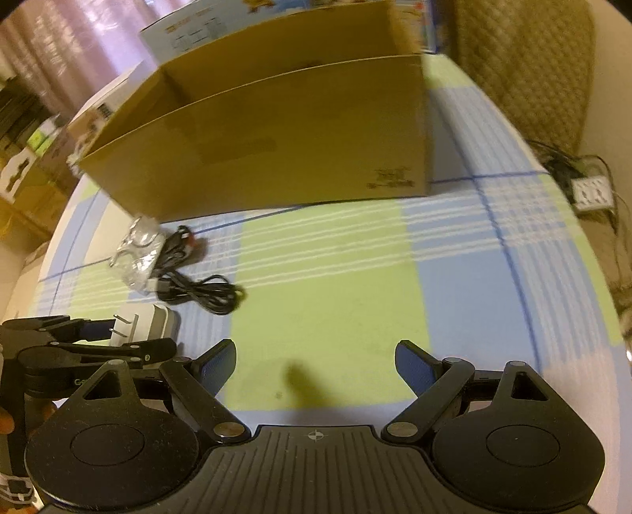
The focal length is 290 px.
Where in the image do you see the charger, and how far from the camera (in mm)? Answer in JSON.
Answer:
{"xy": [152, 320], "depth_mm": 214}

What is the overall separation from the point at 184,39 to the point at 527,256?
554 millimetres

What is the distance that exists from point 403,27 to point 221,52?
25.7 cm

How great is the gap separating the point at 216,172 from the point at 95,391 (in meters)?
0.21

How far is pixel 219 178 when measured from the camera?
24.0 cm

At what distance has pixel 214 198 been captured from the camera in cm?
26.8

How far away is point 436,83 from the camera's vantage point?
31.7cm

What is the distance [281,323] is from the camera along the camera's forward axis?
0.712 feet

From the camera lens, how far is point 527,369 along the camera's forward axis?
7.2cm

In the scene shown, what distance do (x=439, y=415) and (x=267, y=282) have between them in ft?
0.63

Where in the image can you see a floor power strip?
(593, 194)

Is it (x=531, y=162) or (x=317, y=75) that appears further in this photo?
(x=531, y=162)

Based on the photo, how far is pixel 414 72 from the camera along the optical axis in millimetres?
137

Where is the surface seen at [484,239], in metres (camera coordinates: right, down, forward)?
(0.131, -0.027, 0.203)

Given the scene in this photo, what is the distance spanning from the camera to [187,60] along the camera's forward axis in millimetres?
305

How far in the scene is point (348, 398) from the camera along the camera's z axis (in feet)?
0.58

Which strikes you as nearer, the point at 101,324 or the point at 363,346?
the point at 363,346

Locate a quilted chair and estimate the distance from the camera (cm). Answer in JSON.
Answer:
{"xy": [521, 67], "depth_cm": 40.0}

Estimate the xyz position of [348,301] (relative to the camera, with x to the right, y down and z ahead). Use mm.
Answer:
(23, 19, 211)
